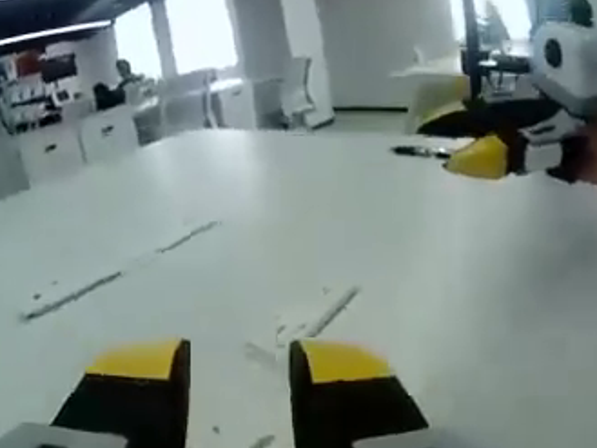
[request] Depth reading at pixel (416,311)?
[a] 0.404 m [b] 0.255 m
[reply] [b]
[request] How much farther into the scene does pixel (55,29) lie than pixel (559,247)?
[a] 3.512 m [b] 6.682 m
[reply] [a]
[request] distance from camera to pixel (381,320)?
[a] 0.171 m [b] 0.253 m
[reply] [b]
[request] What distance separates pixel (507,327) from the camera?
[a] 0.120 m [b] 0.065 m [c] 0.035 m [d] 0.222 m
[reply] [d]
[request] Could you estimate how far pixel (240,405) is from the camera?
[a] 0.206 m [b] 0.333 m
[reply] [a]
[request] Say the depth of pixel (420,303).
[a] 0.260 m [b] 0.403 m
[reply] [a]
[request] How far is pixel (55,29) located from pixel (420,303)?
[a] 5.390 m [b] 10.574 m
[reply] [a]
